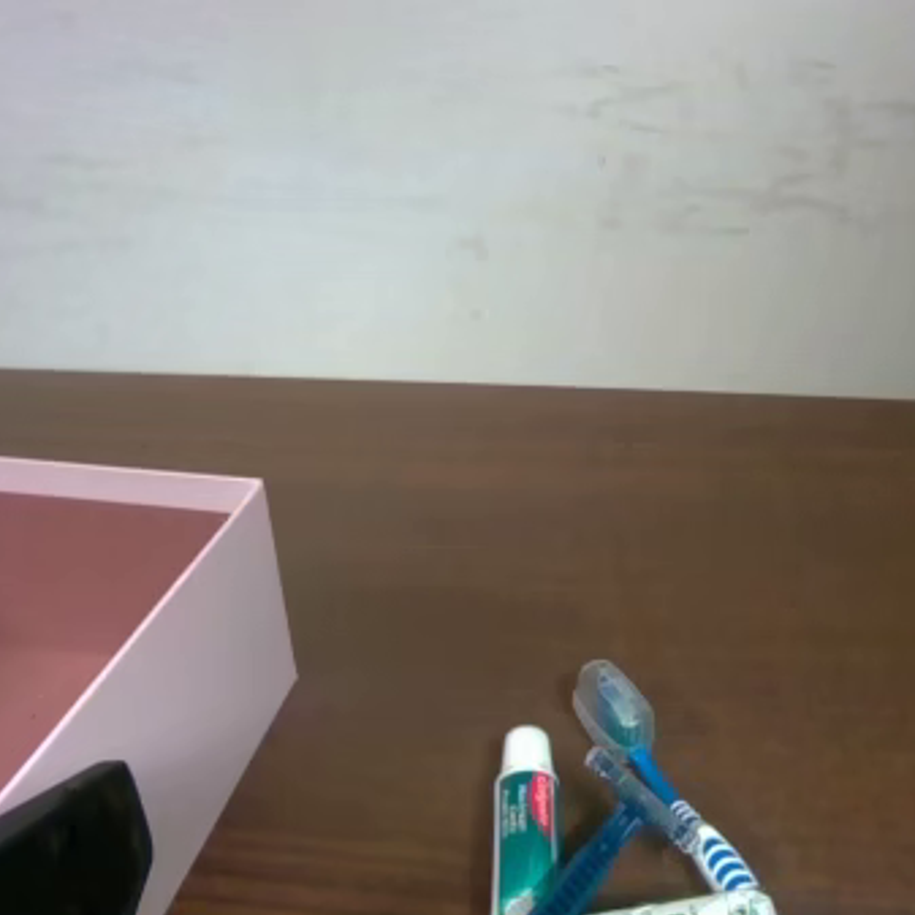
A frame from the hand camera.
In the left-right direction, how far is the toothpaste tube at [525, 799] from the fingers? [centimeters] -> Something like 1.4 centimeters left.
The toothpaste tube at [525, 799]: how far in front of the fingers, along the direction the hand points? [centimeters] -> The toothpaste tube at [525, 799]: 14.1 centimeters.
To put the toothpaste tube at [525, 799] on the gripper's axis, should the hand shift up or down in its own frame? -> Shift down.
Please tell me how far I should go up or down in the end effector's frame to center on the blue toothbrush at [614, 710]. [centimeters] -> The gripper should go 13.6 centimeters down.
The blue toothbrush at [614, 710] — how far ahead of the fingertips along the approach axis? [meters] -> The blue toothbrush at [614, 710] is 0.185 meters ahead.
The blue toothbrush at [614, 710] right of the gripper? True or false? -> true
